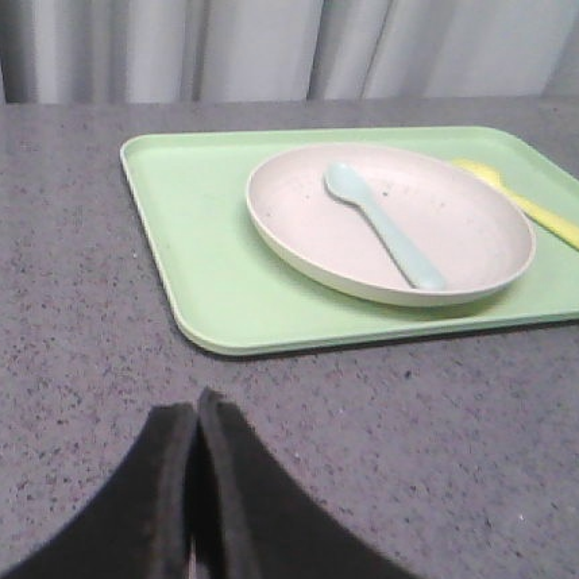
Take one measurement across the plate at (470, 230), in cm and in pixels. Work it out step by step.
Physical span ≈ 19.1 cm
Opposite edges: (247, 199), (533, 251)
Span in the image = √((533 − 247)² + (251 − 199)²) = 291 px
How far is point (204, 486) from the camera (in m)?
0.103
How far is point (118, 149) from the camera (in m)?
0.569
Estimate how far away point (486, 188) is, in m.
0.498
